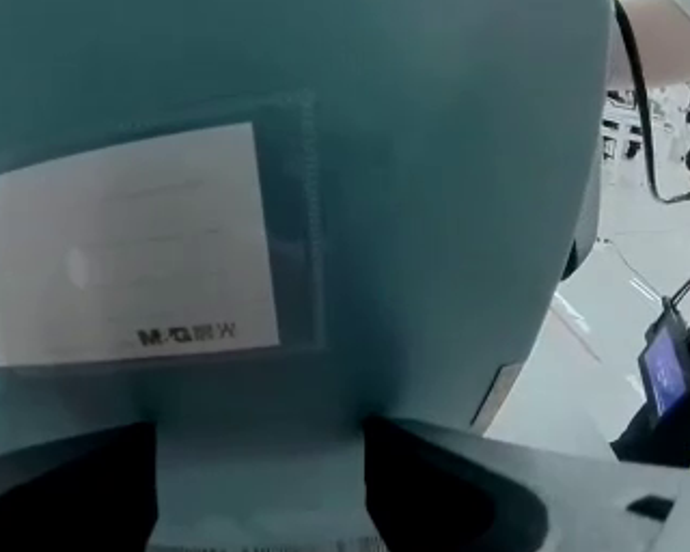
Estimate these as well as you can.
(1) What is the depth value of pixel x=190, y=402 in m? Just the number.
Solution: 0.087
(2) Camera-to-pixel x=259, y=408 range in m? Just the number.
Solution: 0.108
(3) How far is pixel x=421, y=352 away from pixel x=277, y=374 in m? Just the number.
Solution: 0.044
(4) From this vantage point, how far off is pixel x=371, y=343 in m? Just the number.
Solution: 0.088
